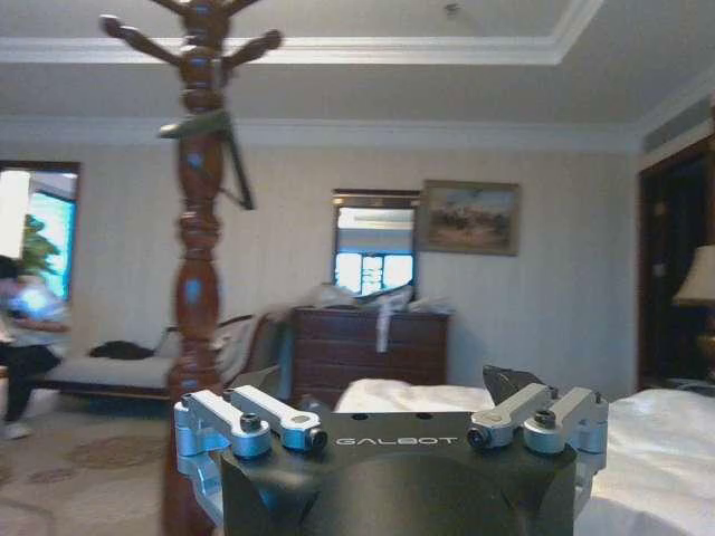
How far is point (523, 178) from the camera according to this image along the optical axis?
370.9 cm

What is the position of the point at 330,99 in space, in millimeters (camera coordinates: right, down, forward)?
(-227, -1347, 3400)

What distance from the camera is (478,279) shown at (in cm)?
368.8

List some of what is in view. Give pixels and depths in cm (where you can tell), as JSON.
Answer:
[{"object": "wooden stand", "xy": [198, 279], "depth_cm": 73.6}, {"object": "hanger", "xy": [213, 123]}]

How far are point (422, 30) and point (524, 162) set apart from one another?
1.545 meters

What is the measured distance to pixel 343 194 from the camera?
3.756 metres

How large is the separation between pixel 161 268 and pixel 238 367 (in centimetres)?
143.6

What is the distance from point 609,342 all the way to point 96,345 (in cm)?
438.9

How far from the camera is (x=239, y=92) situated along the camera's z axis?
3306 mm

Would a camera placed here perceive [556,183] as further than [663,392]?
Yes

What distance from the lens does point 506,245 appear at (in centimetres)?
368.7

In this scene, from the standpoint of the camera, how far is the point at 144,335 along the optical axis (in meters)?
3.865

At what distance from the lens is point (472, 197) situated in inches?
146.73

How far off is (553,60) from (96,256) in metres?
3.970

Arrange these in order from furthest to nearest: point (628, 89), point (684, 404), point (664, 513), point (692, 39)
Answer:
point (628, 89)
point (692, 39)
point (684, 404)
point (664, 513)

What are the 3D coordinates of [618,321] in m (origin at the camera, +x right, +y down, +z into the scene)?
(2.117, 0.387, 3.578)

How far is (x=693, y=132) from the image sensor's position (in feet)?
9.711

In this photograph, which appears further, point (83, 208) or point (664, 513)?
point (83, 208)
